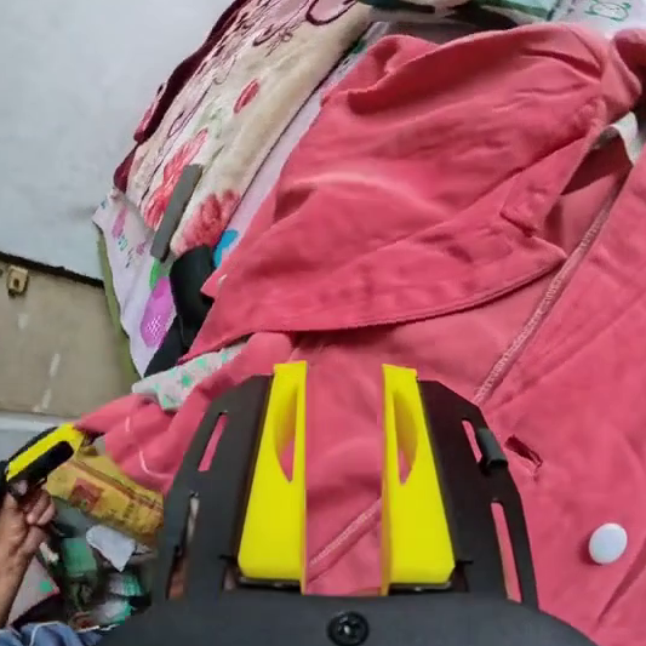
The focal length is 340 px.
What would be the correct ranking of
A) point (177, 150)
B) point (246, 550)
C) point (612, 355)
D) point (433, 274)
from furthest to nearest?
point (177, 150) → point (433, 274) → point (612, 355) → point (246, 550)

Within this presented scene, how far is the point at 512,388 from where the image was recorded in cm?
22.3

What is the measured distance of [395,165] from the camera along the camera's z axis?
0.35 metres

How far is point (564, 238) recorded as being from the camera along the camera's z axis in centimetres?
23.5

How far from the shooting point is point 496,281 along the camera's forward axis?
265mm

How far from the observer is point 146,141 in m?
1.23

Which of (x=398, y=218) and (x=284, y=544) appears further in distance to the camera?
(x=398, y=218)

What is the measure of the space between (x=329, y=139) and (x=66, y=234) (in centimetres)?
185.4

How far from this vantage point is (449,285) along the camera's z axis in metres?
0.29

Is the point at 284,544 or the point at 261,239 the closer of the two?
the point at 284,544

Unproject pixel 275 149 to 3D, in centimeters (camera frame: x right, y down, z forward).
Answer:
(-8.7, -31.5, 57.9)

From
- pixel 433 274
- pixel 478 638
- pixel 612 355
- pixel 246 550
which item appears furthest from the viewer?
pixel 433 274

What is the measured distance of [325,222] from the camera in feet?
1.18

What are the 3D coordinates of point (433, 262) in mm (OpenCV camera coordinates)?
(102, -58, 306)

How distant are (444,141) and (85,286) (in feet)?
6.85

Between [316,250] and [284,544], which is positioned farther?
[316,250]

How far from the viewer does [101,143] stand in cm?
141.1

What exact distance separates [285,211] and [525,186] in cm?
26.7

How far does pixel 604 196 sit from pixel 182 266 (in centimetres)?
60.5

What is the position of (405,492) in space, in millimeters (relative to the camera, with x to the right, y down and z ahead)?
(18, 38, 68)

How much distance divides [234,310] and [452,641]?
1.296 ft

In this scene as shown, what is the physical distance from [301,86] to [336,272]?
0.44 meters

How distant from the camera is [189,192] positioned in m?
0.68
